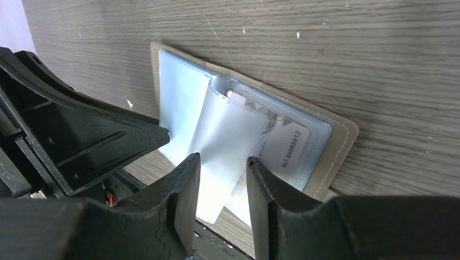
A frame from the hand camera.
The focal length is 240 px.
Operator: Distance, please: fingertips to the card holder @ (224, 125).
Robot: approx. 0.9 inches
